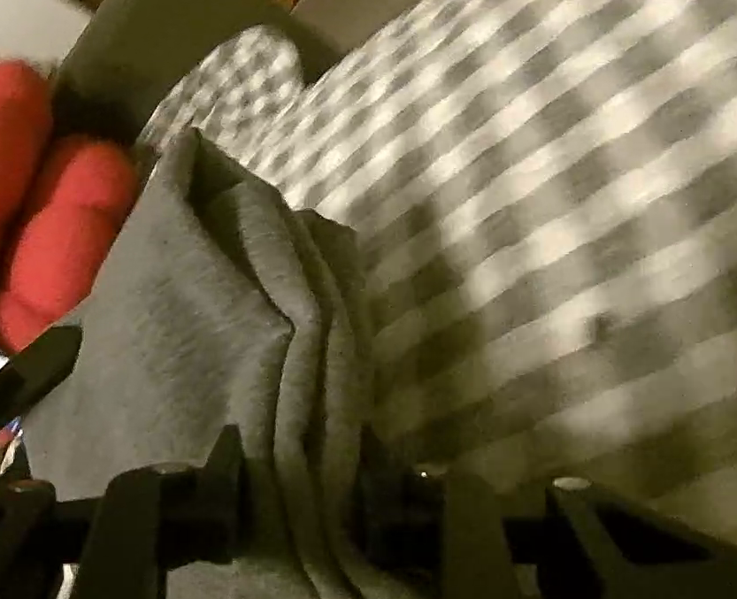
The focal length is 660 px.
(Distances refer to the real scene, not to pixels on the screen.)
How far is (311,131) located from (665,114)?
227 millimetres

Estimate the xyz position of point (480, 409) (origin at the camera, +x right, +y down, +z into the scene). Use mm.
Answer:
(32, 31, 183)

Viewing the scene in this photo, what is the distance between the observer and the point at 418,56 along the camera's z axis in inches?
11.84

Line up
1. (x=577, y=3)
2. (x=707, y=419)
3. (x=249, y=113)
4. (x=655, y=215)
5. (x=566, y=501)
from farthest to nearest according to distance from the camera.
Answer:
(x=249, y=113)
(x=577, y=3)
(x=655, y=215)
(x=707, y=419)
(x=566, y=501)

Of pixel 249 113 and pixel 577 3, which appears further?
pixel 249 113

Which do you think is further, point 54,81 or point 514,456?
point 54,81

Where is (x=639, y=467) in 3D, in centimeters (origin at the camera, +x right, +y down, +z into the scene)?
(6.3, 3.8, 13.9)

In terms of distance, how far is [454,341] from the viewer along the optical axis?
20.4 centimetres

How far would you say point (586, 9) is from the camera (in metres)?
0.218

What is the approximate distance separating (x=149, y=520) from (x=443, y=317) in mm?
147

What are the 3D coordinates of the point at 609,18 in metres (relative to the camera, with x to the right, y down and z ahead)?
(0.087, -0.098, 0.207)

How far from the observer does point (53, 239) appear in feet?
1.807

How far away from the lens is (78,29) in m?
1.066

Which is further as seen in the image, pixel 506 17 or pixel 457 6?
pixel 457 6

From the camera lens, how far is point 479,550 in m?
0.072

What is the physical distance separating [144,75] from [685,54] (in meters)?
0.583

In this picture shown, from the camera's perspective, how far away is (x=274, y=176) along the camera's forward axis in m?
0.374

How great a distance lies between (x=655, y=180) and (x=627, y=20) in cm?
6.9

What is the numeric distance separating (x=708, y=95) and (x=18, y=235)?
0.588m

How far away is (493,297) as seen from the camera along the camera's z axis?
0.651 ft

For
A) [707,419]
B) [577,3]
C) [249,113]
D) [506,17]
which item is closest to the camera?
[707,419]

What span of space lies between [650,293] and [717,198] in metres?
0.031

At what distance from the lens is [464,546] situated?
0.242 feet
